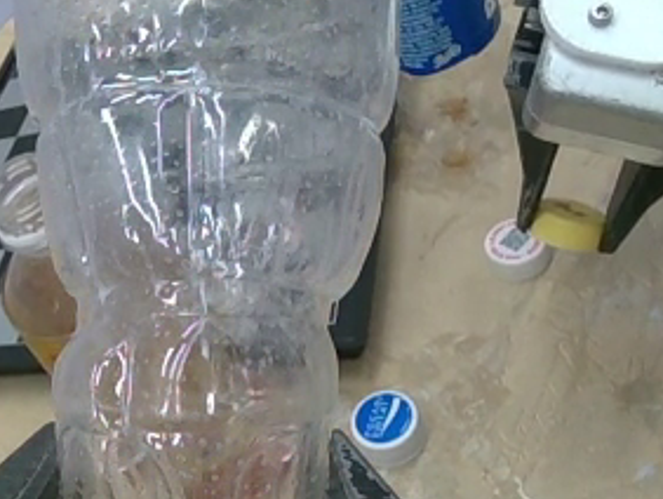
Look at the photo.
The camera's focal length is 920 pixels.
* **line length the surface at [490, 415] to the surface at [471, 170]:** 6 in
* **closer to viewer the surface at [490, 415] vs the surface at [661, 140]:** the surface at [661, 140]
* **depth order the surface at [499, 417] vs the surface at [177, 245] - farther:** the surface at [499, 417]
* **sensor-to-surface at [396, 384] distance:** 16 in
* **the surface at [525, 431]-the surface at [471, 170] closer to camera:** the surface at [525, 431]
